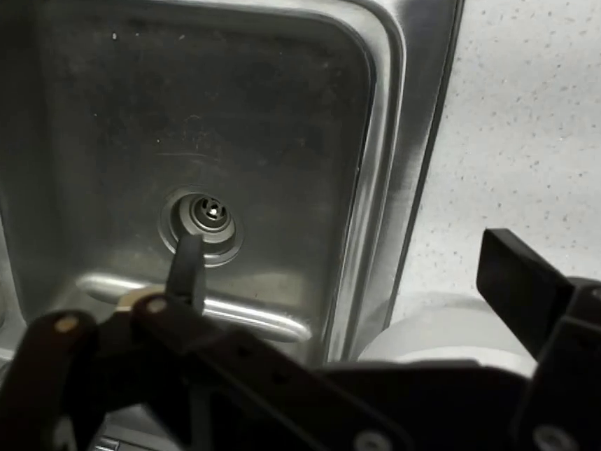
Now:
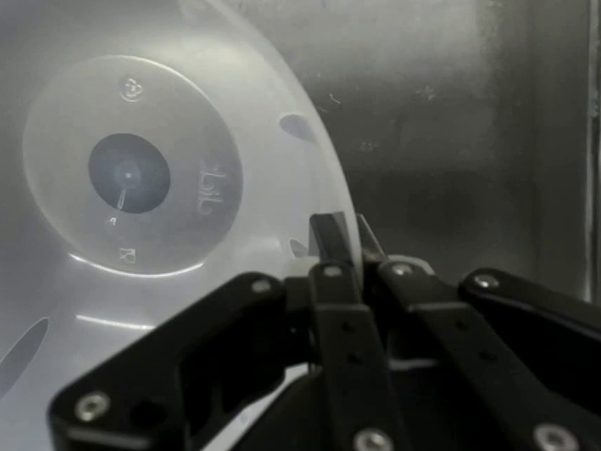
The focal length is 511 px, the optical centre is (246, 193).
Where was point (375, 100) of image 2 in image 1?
[270, 138]
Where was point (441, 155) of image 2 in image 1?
[301, 176]
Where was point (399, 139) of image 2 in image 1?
[281, 162]
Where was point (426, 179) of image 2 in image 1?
[291, 187]
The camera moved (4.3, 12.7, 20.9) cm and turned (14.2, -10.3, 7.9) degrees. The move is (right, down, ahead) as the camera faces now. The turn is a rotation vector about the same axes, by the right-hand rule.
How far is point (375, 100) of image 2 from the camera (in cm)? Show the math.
Match in image 1: (270, 138)
Lens distortion: small
Corrected for the turn = (270, 138) rotated by (-14.2, 10.3, -7.9) degrees = (365, 256)
Disparity in y = 256 - 100 = 156 px
Pixels from centre = 256 - 193 = 63 px
Depth = (focal length * move down - pixels from centre * move ahead) / disparity = (511 * 12.7 - 63 * 20.9) / 156 = (6489.7 - 1316.7) / 156 = 5173 / 156 = 33.2 cm
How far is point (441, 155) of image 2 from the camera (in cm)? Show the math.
Match in image 1: (301, 176)
Lens distortion: small
Corrected for the turn = (301, 176) rotated by (-14.2, 10.3, -7.9) degrees = (405, 291)
Disparity in y = 291 - 155 = 136 px
Pixels from centre = 291 - 193 = 98 px
Depth = (focal length * move down - pixels from centre * move ahead) / disparity = (511 * 12.7 - 98 * 20.9) / 136 = (6489.7 - 2048.2) / 136 = 4441.5 / 136 = 32.7 cm
